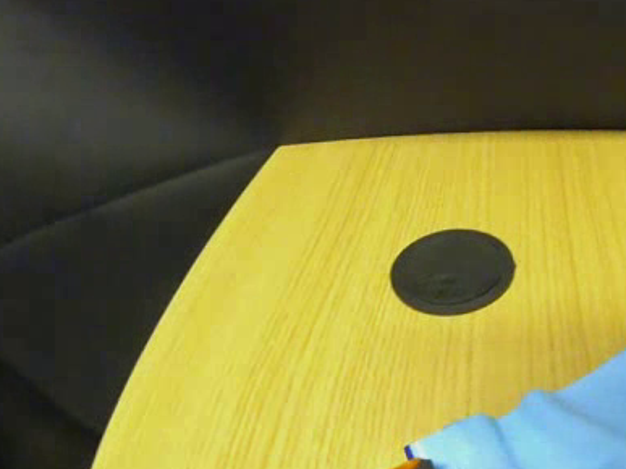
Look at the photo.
How far from the camera would you say pixel (x=364, y=248) is, in cm? Roughly is fine. Write numbers in words.

twenty-five centimetres

From pixel (x=364, y=248), how far is pixel (x=157, y=379), in cm? Roughly is fine. Write numbers in words.

twelve centimetres

Estimate depth: pixel (x=429, y=170). Use cm. Roughly is fine. Write numbers in words.

twenty-nine centimetres

Tell me if pixel (x=466, y=455) is beyond 8.5 centimetres from the camera.

yes

the camera and pixel (x=429, y=23) more than 20 centimetres apart?

yes

please estimate depth for pixel (x=165, y=207)
Use cm. Roughly is fine. Write numbers in words.

thirty-six centimetres

pixel (x=411, y=91) vs pixel (x=157, y=379), which is further away

pixel (x=411, y=91)

